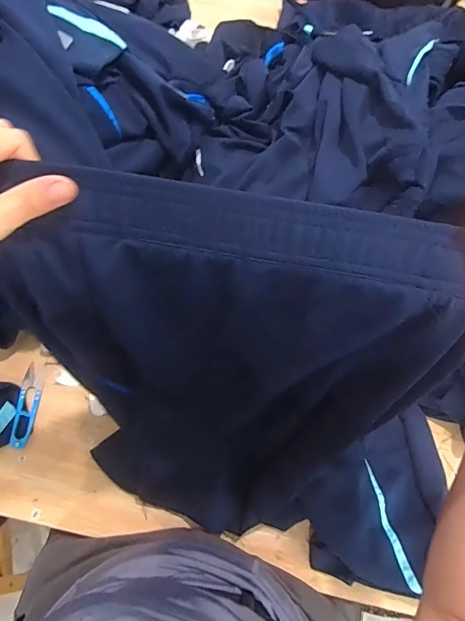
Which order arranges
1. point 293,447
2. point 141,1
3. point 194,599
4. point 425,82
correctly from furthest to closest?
point 141,1 → point 425,82 → point 293,447 → point 194,599

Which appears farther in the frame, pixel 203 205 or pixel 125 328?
pixel 125 328

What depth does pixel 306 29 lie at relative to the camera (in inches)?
33.74

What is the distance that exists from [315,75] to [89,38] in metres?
0.34

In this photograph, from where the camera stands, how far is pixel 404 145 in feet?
1.67

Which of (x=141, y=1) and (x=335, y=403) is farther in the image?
(x=141, y=1)

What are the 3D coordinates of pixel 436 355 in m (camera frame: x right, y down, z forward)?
(0.140, 0.031, 0.275)

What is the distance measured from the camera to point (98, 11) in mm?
566

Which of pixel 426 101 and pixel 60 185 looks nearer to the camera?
pixel 60 185

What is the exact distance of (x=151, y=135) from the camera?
596mm

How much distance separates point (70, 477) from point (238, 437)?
25.2 centimetres

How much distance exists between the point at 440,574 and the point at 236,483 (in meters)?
0.23

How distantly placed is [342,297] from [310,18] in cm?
87.7

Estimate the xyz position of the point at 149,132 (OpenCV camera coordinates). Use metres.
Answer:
(-0.123, -0.264, 0.592)

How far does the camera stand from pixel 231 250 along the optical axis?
25.0cm

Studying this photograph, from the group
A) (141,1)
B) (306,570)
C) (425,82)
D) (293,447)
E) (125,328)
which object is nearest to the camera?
(125,328)

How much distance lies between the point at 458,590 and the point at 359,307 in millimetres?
221

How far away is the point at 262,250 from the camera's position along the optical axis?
24.9cm

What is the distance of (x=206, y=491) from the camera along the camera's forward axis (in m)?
0.49

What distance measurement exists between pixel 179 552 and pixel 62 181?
1.330 ft

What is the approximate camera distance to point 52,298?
283 mm

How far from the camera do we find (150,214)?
0.804 ft

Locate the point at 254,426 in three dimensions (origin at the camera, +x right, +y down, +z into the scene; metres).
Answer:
(0.024, 0.123, 0.427)
